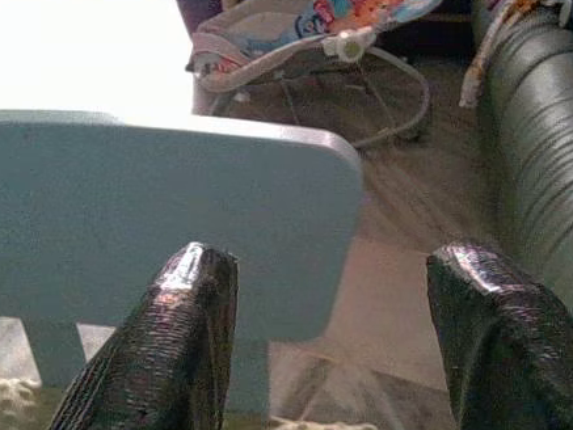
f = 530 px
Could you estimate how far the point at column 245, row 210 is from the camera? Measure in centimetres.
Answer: 38.0 cm
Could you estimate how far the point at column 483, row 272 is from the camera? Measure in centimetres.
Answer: 8.1 cm
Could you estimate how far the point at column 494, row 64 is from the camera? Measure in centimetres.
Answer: 101.7 cm
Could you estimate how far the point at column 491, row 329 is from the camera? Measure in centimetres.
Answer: 7.2 cm
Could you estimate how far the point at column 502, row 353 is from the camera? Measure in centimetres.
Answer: 6.9 cm
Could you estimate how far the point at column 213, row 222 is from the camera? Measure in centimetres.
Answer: 38.9 cm
